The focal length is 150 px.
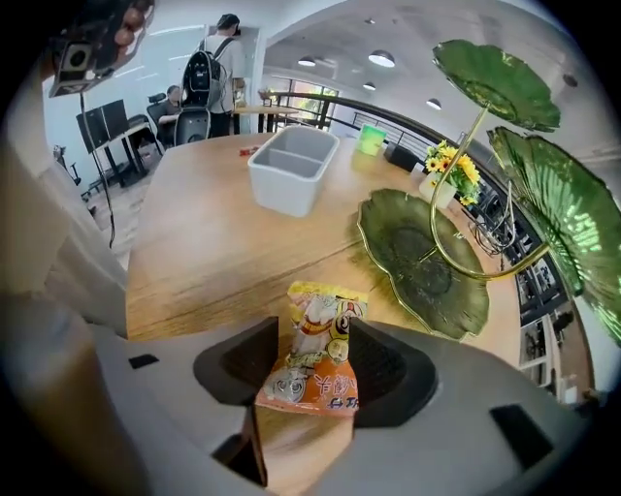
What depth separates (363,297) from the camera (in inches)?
5.64

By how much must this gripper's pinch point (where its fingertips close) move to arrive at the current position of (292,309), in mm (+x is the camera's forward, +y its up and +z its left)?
(17, -2, 10)

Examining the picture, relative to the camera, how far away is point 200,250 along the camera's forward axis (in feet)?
0.45

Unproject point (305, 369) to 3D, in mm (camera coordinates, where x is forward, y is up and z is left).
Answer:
(94, -95, 5)

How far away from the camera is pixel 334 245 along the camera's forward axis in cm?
17.8

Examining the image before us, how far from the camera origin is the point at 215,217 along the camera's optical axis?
0.554 ft

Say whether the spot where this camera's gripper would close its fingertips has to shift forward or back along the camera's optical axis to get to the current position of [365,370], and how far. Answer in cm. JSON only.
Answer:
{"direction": "back", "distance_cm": 3.9}

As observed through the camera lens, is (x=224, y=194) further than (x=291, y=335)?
Yes

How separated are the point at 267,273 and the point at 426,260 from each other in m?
0.22

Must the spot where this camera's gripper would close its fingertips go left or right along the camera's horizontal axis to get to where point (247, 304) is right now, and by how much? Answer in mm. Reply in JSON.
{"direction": "left", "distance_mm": 49}

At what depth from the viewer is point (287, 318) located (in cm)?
11.8

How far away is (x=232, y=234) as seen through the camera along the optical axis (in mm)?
158

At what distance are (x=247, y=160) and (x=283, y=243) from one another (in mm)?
246

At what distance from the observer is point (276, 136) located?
18.5cm

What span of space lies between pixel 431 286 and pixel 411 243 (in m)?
0.07

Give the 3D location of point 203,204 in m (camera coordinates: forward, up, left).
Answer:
(0.179, 0.061, 0.155)

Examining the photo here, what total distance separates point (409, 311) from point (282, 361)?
112mm

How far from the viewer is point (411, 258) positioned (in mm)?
184

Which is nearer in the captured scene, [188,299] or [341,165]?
[188,299]

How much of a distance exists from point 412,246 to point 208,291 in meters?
0.27

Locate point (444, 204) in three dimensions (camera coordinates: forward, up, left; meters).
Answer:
(0.334, 0.124, -0.391)

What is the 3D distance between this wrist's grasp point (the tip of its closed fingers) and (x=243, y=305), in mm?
54

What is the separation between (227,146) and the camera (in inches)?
12.69

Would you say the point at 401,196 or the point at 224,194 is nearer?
the point at 224,194

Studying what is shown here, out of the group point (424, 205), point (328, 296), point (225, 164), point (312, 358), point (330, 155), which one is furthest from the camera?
point (225, 164)

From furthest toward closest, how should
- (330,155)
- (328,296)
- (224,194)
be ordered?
(224,194) → (330,155) → (328,296)

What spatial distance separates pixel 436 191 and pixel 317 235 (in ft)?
0.62
